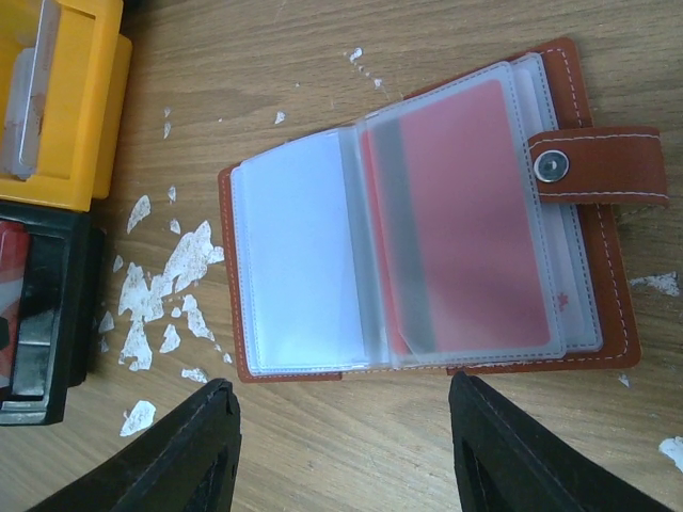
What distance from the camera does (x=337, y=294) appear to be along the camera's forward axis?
163 millimetres

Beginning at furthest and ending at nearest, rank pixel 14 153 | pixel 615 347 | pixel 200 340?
1. pixel 14 153
2. pixel 200 340
3. pixel 615 347

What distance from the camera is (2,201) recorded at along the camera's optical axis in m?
0.216

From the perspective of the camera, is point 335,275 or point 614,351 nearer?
point 614,351

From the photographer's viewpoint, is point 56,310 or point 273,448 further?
point 56,310

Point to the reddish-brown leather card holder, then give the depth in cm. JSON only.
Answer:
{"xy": [618, 309], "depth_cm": 12.0}

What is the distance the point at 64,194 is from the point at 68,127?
0.036 metres

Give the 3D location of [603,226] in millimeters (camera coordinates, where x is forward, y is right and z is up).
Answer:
(122, 77, 9)

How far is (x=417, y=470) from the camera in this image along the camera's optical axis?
15.3cm

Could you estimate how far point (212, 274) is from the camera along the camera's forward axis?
21.4cm

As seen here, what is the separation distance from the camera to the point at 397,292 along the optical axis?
149 millimetres

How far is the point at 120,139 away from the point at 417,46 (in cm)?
19.9

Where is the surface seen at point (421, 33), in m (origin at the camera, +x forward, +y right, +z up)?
(0.163, 0.030, 0.088)

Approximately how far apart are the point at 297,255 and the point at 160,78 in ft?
0.514

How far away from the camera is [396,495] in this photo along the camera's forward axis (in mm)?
156

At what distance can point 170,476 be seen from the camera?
6.4 centimetres

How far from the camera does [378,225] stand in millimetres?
155

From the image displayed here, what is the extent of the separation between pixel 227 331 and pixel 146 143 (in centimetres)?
12.9
